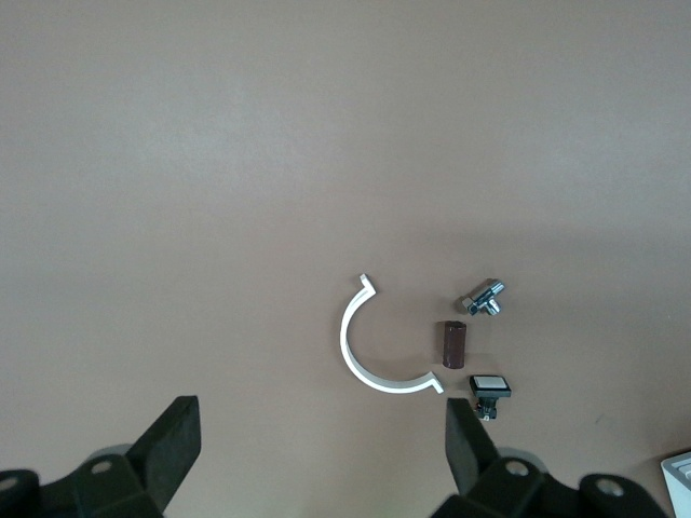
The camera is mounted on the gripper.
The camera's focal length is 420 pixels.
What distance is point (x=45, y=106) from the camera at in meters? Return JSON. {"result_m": 0.552}
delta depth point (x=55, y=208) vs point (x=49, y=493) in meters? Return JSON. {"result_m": 0.475}
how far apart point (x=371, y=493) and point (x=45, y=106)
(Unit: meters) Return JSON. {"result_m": 0.724}
